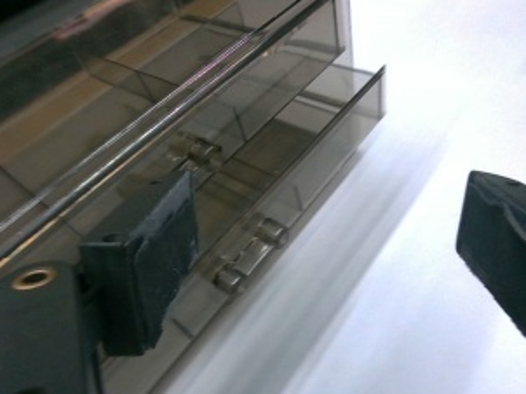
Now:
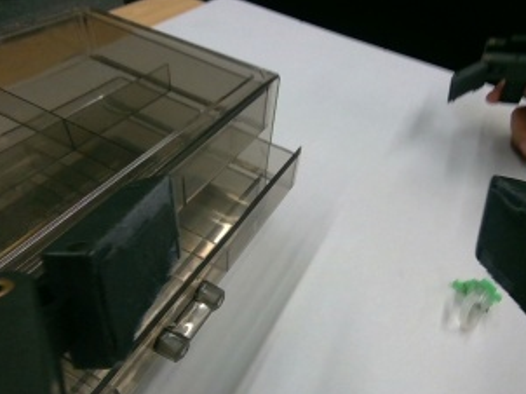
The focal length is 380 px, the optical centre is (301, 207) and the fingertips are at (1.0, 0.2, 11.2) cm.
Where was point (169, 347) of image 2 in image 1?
[228, 285]
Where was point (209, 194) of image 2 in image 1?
[277, 131]
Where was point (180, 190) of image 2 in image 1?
[235, 125]
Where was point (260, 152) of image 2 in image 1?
[343, 82]
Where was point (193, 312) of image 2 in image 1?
[253, 249]
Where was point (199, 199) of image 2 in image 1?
[264, 136]
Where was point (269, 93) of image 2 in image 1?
[337, 6]
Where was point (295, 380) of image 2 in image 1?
[385, 332]
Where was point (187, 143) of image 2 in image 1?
[225, 73]
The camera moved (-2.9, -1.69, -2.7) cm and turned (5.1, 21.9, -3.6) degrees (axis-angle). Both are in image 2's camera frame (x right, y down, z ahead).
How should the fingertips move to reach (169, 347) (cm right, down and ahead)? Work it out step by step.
Match in image 1: (228, 285)
Lens distortion: small
With the camera's turn undone = (228, 285) rotated by (-5.1, -21.9, 3.6) degrees = (45, 327)
Disparity in x = 45 - 169 = -124 px
Pixels from centre = 45 - 301 = -256 px
Depth = (focal length × move right - pixels from centre × move ahead) / disparity = (380 × (-2.9) - (-256) × (-2.7)) / (-124) = (-1102 - 691.2) / (-124) = -1793.2 / (-124) = 14.5 cm
Right of the camera = (x - centre x) × depth / focal length = (169 - 301) × 14.5 / 380 = -5.0 cm
Down from the camera = (y - centre y) × depth / focal length = (347 - 207) × 14.5 / 380 = 5.3 cm
From the fingertips = (right, down, depth) - fingertips = (-5.0, 5.3, 14.5) - (1.0, 0.2, 11.2) = (-6.0, 5.1, 3.3) cm
If I closed now, would that point be between the fingertips? no
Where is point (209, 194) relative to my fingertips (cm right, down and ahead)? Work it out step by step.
Match in image 1: (277, 131)
Lens distortion: small
With the camera's turn undone = (277, 131) rotated by (-5.1, -21.9, 3.6) degrees = (126, 154)
Disparity in x = 126 - 209 = -83 px
Pixels from centre = 126 - 301 = -175 px
Depth = (focal length × move right - pixels from centre × move ahead) / disparity = (380 × (-2.9) - (-175) × (-2.7)) / (-83) = (-1102 - 472.5) / (-83) = -1574.5 / (-83) = 19.0 cm
Right of the camera = (x - centre x) × depth / focal length = (209 - 301) × 19.0 / 380 = -4.6 cm
Down from the camera = (y - centre y) × depth / focal length = (194 - 207) × 19.0 / 380 = -0.7 cm
From the fingertips = (right, down, depth) - fingertips = (-4.6, -0.7, 19.0) - (1.0, 0.2, 11.2) = (-5.6, -0.9, 7.8) cm
If I closed now, would that point be between the fingertips? no
